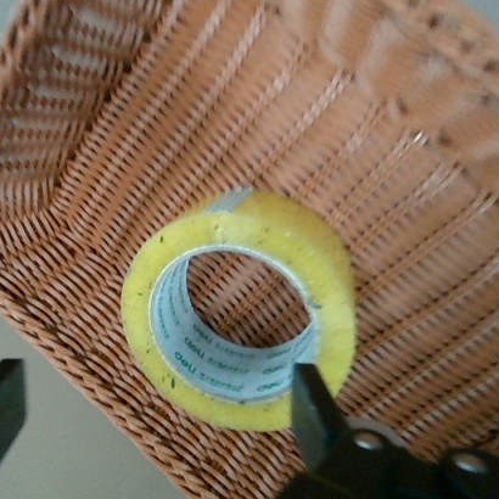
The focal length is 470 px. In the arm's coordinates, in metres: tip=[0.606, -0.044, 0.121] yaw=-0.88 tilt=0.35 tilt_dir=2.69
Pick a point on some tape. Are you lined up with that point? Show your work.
Tape: at (239, 309)
Spot straight below the gripper: (235, 273)
Offset right in the image ~ 0.003 m
Offset up in the image ~ -0.023 m
Image right, in the arm's axes = (cos(yaw), sin(yaw)) = (cos(-0.88), sin(-0.88)) = (0.637, -0.771)
Image up, in the arm's axes = (-sin(yaw), cos(yaw)) = (0.771, 0.637)
Move = offset right * image right + offset up * image up = 0.003 * (0.637, -0.771) + (-0.023) * (0.771, 0.637) = (-0.016, -0.017) m
Goal = tip + move = (0.606, -0.044) + (-0.016, -0.017) = (0.590, -0.061) m
Length of the move = sqrt((-0.016)**2 + (-0.017)**2) = 0.023 m
Lined up (within 0.02 m)? 0.023 >= 0.02, so no
